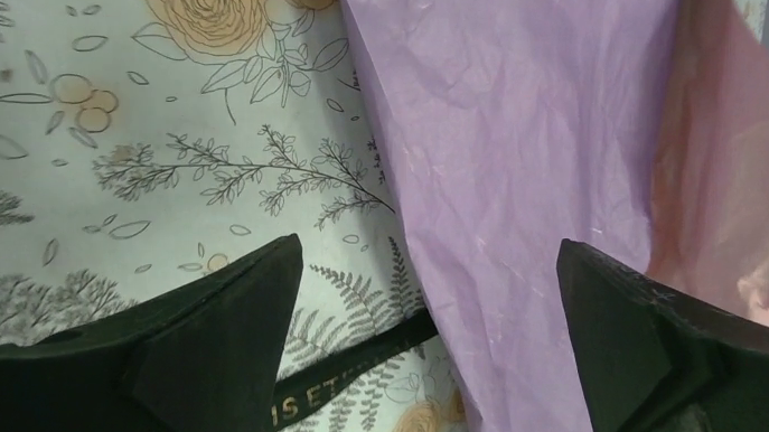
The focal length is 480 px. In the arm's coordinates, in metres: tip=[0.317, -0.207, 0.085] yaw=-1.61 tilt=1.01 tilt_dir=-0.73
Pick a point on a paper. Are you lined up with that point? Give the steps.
Paper: pixel (136, 40)
Spot straight below the gripper: (308, 217)
Offset right in the image ~ -0.059 m
Offset up in the image ~ 0.064 m
Image right, in the arm's axes = (cos(yaw), sin(yaw)) = (cos(-1.61), sin(-1.61)) = (-0.039, -0.999)
Image up, in the arm's axes = (-sin(yaw), cos(yaw)) = (0.999, -0.039)
Move = offset right * image right + offset up * image up = -0.059 * (-0.039, -0.999) + 0.064 * (0.999, -0.039) = (0.066, 0.056) m
Goal = tip + move = (0.317, -0.207) + (0.066, 0.056) = (0.383, -0.151) m
Distance to move = sqrt(0.066**2 + 0.056**2) = 0.087 m
Lined up (within 0.02 m)? 0.087 >= 0.02, so no
